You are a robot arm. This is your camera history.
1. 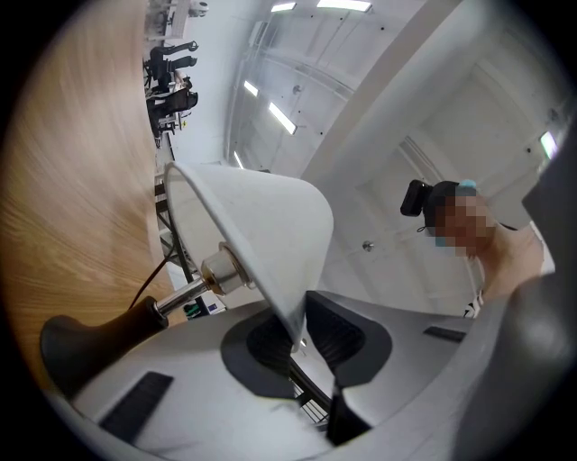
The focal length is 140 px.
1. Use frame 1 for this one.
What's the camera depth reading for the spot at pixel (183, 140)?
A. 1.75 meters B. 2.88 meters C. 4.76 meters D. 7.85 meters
C
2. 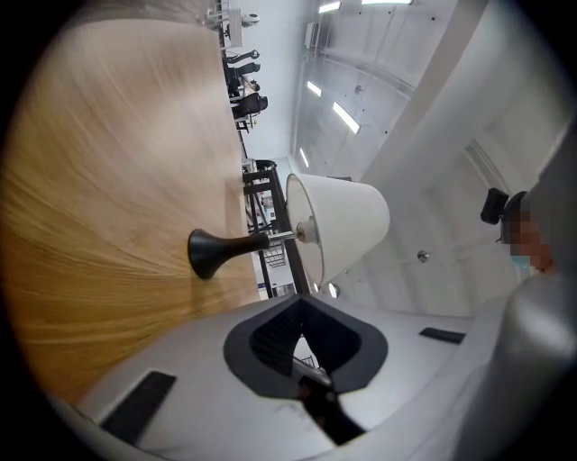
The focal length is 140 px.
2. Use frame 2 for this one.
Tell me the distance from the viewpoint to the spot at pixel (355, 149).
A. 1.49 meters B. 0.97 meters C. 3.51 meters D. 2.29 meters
C
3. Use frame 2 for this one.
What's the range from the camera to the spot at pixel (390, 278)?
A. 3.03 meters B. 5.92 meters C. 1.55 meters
A
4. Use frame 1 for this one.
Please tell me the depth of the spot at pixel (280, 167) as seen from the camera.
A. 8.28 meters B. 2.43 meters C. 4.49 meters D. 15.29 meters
C
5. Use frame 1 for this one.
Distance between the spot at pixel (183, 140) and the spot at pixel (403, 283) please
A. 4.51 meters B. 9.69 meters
B
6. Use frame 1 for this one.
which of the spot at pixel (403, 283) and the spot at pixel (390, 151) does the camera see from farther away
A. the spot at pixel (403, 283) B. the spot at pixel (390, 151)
A
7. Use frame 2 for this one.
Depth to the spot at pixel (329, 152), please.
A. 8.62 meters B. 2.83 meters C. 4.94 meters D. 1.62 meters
C
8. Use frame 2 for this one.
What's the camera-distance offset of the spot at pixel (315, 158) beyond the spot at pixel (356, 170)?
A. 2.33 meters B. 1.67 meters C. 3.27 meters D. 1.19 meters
A
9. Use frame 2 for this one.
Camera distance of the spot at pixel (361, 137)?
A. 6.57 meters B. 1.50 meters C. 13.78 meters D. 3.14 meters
D
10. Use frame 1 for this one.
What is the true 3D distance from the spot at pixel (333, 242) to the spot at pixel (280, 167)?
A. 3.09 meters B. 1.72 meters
A
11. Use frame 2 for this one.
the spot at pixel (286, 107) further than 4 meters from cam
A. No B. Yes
B
